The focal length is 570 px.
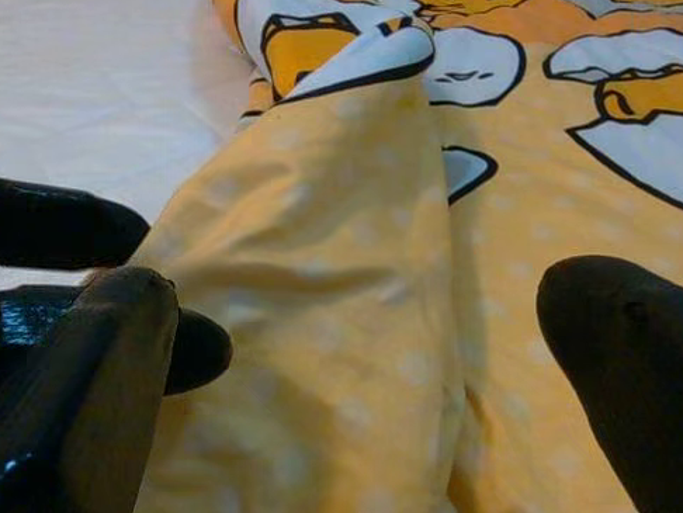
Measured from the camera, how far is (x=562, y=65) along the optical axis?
0.41m

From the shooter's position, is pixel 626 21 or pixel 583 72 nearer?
pixel 583 72

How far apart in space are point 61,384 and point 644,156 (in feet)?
1.07

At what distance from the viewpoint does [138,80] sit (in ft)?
1.59

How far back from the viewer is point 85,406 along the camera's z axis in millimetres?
63

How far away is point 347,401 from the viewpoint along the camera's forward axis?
0.19 meters

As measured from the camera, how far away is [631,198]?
0.29 meters

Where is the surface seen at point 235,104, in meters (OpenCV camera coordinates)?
(-0.082, -0.116, 0.434)

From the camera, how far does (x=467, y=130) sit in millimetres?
347

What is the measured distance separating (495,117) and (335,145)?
0.571 feet

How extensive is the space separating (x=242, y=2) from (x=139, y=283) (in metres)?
0.33

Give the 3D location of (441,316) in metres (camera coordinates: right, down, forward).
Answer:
(0.036, 0.022, 0.209)

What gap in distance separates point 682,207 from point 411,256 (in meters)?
0.16

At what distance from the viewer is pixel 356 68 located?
9.58 inches

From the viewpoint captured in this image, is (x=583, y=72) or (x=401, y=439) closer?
(x=401, y=439)

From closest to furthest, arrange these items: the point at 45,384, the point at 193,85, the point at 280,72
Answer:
the point at 45,384, the point at 280,72, the point at 193,85

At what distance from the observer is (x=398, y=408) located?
188 millimetres

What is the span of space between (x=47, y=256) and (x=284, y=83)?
0.15m

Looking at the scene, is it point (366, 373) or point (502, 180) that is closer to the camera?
point (366, 373)

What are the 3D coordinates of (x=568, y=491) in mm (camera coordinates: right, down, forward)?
(74, 77, 190)

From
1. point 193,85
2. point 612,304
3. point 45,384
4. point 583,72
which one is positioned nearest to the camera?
point 45,384

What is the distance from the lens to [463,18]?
1.655 ft

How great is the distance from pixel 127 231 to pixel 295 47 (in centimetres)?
15.9
